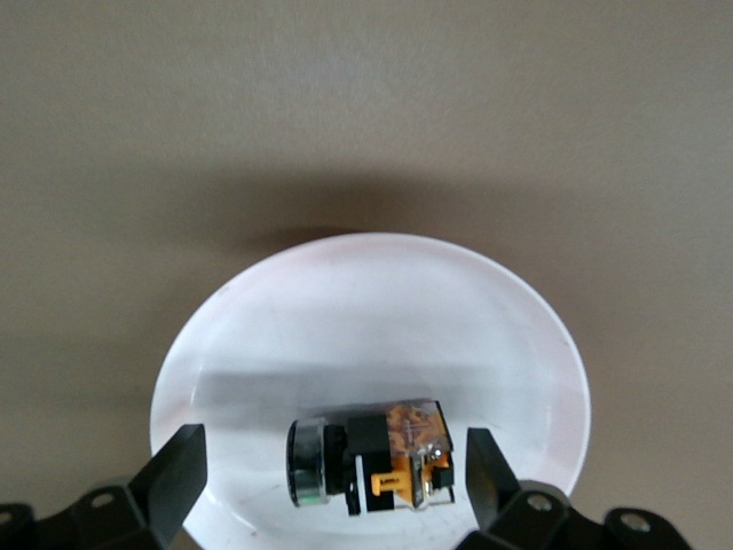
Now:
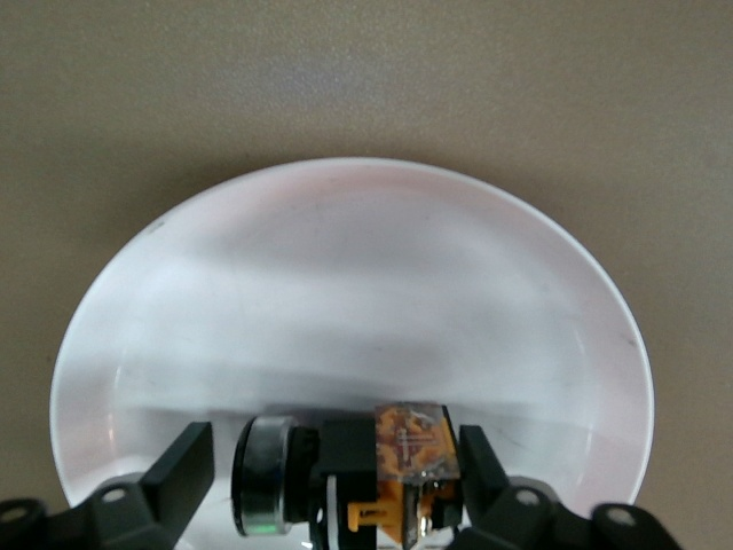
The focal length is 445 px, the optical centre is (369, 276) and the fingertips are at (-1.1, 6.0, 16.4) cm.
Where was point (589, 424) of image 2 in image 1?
[546, 405]
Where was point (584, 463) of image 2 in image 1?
[547, 436]
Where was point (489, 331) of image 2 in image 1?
[465, 342]
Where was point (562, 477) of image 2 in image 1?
[532, 447]
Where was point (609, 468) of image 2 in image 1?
[565, 438]
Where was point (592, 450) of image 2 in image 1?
[551, 425]
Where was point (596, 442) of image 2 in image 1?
[553, 418]
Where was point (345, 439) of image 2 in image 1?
[365, 430]
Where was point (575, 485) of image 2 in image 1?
[542, 452]
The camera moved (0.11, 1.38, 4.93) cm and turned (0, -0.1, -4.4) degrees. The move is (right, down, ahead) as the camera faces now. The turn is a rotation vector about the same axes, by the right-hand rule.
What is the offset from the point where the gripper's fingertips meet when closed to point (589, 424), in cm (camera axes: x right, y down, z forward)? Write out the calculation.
Match in image 1: (546, 405)
Lens distortion: small
With the camera's turn undone = (546, 405) rotated by (0, 0.1, 4.4) degrees = (536, 418)
Parallax in x = 536 - 589 = -53 px
Pixels from centre = 536 - 369 = 167 px
Depth = (focal length * move right - pixels from centre * move ahead) / parallax = (445 * 0.11 - 167 * 4.93) / (-53) = (48.95 - 823.31) / (-53) = -774.36 / (-53) = 14.6 cm
Right of the camera = (x - centre x) * depth / focal length = (589 - 369) * 14.6 / 445 = 7.2 cm
Down from the camera = (y - centre y) * depth / focal length = (424 - 276) * 14.6 / 445 = 4.9 cm
Offset = (right, down, depth) - fingertips = (7.2, 4.9, 14.6) - (-1.1, 6.0, 16.4) = (8.3, -1.1, -1.8) cm
Between the fingers? no
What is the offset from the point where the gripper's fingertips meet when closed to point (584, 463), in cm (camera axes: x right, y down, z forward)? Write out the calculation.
Match in image 1: (547, 436)
Lens distortion: small
With the camera's turn undone = (547, 436) rotated by (0, 0.1, 4.4) degrees = (535, 449)
Parallax in x = 535 - 584 = -49 px
Pixels from centre = 535 - 369 = 166 px
Depth = (focal length * move right - pixels from centre * move ahead) / parallax = (445 * 0.11 - 166 * 4.93) / (-49) = (48.95 - 818.38) / (-49) = -769.43 / (-49) = 15.7 cm
Right of the camera: about 7.7 cm
Down from the camera: about 6.7 cm
Offset = (right, down, depth) - fingertips = (7.7, 6.7, 15.7) - (-1.1, 6.0, 16.4) = (8.8, 0.7, -0.7) cm
Between the fingers? no
